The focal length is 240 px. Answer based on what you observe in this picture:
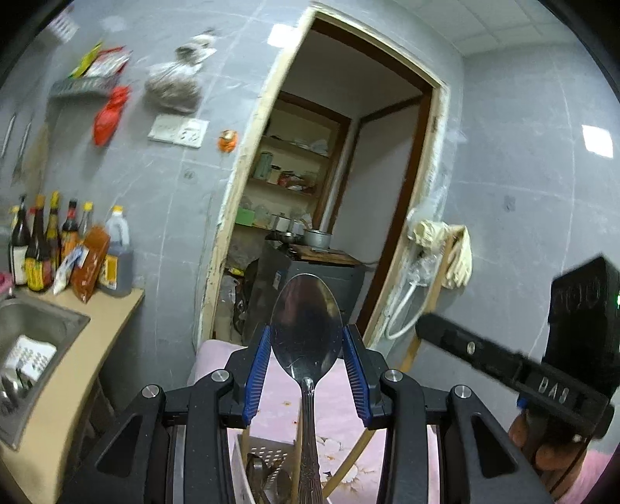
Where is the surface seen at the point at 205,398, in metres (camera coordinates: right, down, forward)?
(-0.032, 0.041, 0.063)

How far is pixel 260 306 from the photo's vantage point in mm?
1469

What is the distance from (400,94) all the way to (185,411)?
1.977 meters

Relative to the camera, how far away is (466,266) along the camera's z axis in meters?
0.730

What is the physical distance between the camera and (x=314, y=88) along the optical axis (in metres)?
1.624

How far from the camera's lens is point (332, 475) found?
277 mm

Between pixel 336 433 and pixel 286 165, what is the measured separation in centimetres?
205.1

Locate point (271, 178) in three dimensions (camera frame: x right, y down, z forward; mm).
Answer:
(-302, -783, 1914)

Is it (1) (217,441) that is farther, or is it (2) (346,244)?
(2) (346,244)

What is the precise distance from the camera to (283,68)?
0.575m

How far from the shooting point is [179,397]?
0.217 ft

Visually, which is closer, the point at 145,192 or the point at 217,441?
the point at 217,441

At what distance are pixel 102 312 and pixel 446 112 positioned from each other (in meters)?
1.499

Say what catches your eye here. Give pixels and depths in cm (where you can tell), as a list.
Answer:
- steel sink (35, 333)
- perforated metal utensil holder (267, 458): 19.2 cm
- open doorway (329, 194): 200.8 cm
- metal spoon (306, 330): 11.6 cm
- pink floral cloth (333, 411): 43.2 cm

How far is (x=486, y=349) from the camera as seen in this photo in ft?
0.327

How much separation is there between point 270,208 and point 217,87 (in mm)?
1524

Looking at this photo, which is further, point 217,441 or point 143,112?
point 143,112

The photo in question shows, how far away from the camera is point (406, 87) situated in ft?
3.974
